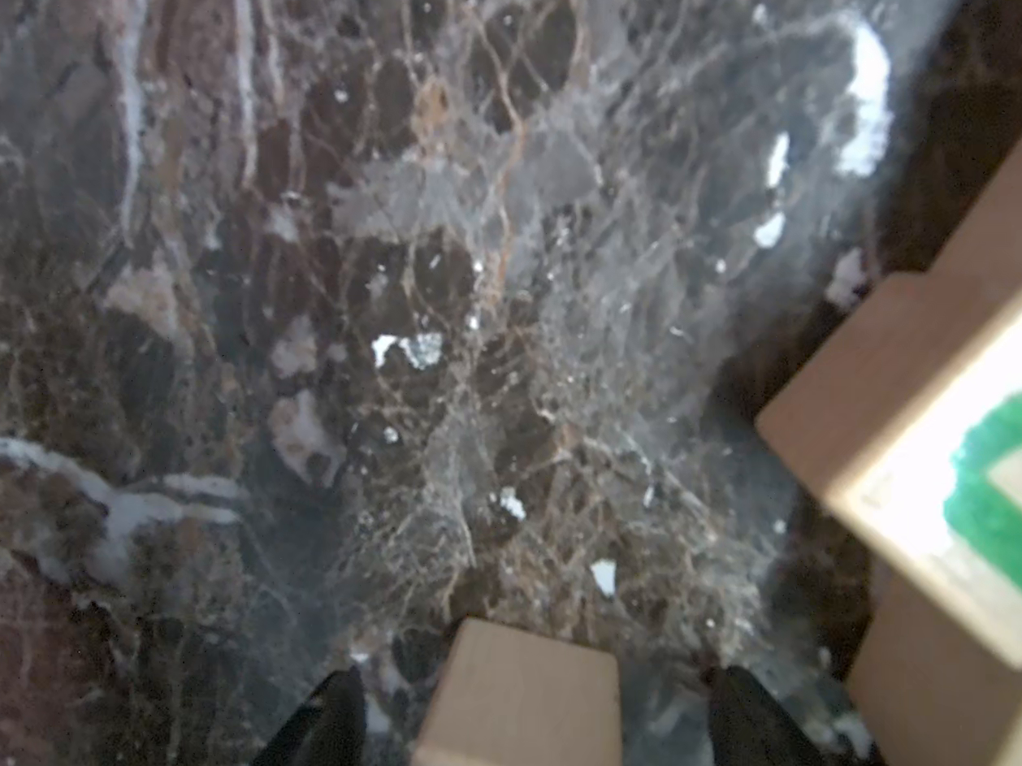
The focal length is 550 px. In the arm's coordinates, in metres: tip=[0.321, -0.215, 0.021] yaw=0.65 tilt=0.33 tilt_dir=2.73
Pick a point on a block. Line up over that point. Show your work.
Block: at (516, 745)
Going straight down, the gripper lands at: (530, 692)
Error right in the image: about 0.001 m
Error up in the image: about 0.006 m (measured parallel to the ground, though from here the point appears below the landing spot)
Image right, in the arm's axes = (cos(yaw), sin(yaw)) = (cos(0.65), sin(0.65)) = (0.796, 0.605)
Image up, in the arm's axes = (-sin(yaw), cos(yaw)) = (-0.605, 0.796)
Move = error right * image right + error up * image up = 0.001 * (0.796, 0.605) + 0.006 * (-0.605, 0.796) = (-0.003, 0.005) m
New position = tip + move = (0.321, -0.215) + (-0.003, 0.005) = (0.318, -0.210) m
Length of the move = sqrt((-0.003)^2 + 0.005^2) = 0.006 m
Lined up to begin with (within 0.02 m)? 0.006 < 0.02, so yes
